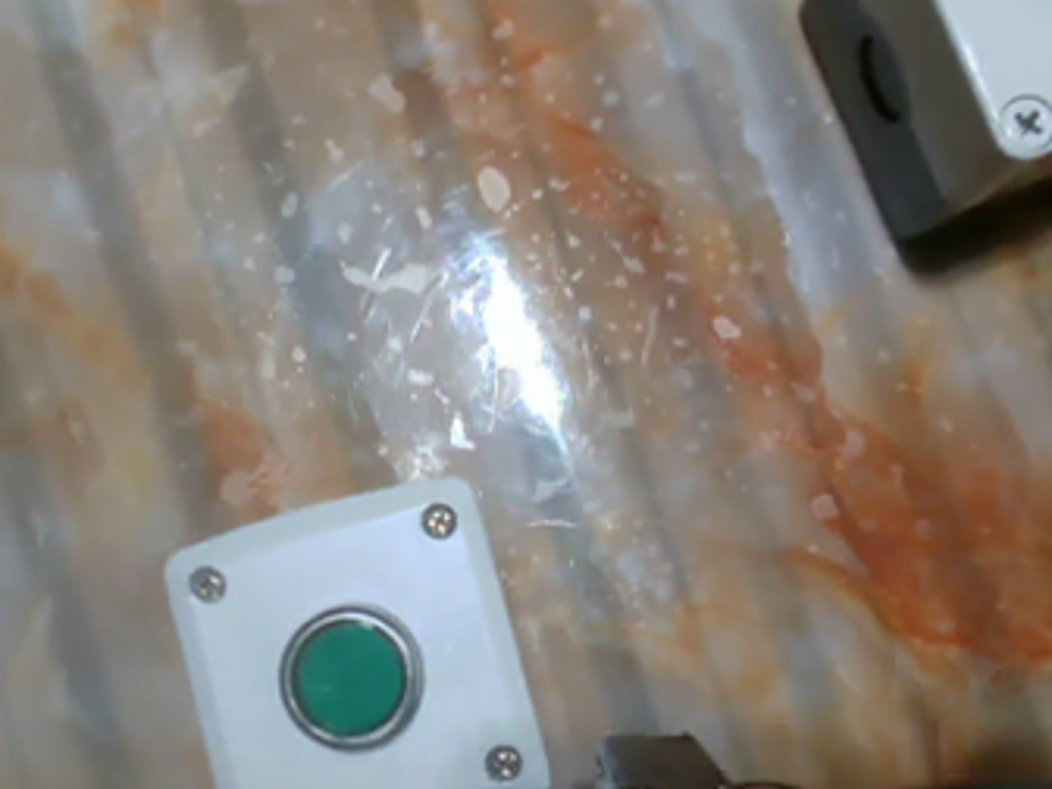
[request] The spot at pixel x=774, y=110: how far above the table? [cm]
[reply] about 0.0 cm
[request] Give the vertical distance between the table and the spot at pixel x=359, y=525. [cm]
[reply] about 7.3 cm
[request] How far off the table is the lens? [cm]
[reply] about 37.6 cm
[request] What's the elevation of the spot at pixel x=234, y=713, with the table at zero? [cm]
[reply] about 7.6 cm
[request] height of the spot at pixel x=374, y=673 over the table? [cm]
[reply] about 7.9 cm
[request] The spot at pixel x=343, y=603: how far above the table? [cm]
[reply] about 7.4 cm
